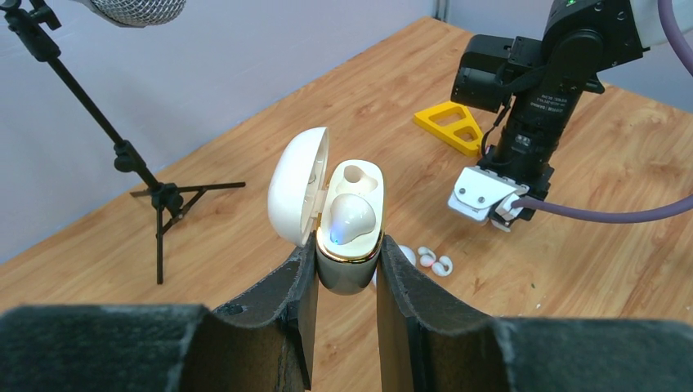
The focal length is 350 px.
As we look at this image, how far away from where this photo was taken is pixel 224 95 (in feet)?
2.022

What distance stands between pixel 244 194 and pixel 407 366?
0.526 metres

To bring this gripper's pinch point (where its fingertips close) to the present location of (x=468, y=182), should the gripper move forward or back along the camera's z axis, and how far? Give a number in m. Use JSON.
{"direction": "forward", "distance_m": 0.198}

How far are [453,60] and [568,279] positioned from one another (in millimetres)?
503

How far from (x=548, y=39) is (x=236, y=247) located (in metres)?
0.438

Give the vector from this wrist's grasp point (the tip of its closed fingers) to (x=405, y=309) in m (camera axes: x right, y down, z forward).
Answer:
(0.013, 0.006, -0.074)

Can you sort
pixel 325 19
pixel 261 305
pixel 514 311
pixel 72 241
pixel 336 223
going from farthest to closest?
1. pixel 325 19
2. pixel 72 241
3. pixel 514 311
4. pixel 336 223
5. pixel 261 305

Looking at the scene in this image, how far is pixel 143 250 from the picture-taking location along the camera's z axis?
508 millimetres

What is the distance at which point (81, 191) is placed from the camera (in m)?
0.536

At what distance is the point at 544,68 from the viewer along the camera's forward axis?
1.032 feet

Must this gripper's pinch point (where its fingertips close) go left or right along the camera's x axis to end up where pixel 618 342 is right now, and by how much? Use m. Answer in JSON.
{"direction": "right", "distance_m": 0.026}

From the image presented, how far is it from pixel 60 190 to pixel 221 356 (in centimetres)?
63.5

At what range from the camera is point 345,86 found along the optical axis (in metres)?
0.714

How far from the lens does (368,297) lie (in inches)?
17.29

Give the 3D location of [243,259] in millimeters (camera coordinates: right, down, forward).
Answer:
(-150, 83, 487)

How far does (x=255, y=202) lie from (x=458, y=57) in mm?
524

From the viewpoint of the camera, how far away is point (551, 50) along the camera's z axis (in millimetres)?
299

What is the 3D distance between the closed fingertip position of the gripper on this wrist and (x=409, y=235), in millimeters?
351

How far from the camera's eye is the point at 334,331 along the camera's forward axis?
41.7 centimetres

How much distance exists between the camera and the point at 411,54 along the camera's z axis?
0.769 metres

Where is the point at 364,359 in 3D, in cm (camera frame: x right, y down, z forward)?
(1.3, 18.0, 39.5)

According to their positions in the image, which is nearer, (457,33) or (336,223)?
(336,223)

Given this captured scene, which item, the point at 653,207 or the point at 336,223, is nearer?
the point at 336,223

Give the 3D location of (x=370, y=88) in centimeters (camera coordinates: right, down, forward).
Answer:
(3.5, -22.0, 70.2)

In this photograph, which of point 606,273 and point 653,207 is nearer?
point 606,273

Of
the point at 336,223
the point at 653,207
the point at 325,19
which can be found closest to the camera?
the point at 336,223

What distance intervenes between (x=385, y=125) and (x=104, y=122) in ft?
1.366
